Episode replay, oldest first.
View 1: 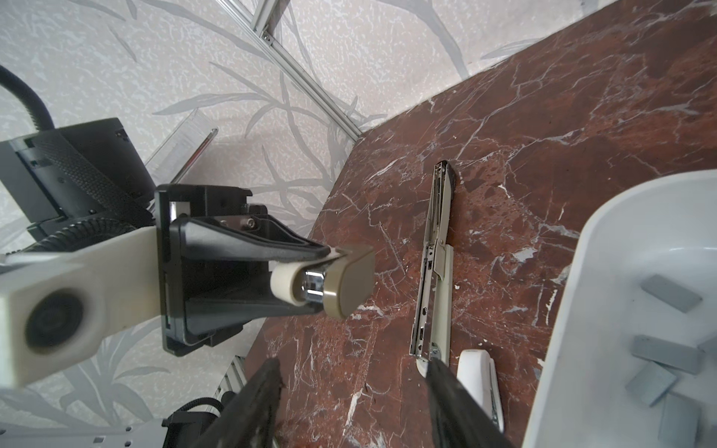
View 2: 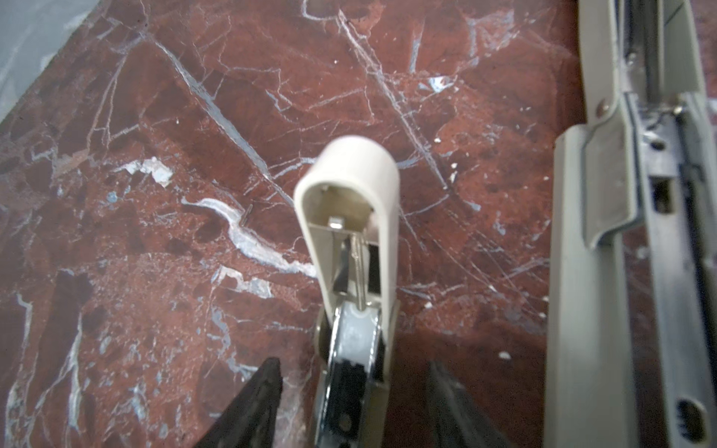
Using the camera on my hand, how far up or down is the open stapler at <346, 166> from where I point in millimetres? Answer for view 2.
up by 74 mm

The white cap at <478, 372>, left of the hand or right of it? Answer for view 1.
right

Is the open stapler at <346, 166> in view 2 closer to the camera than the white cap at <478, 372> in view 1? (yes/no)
yes

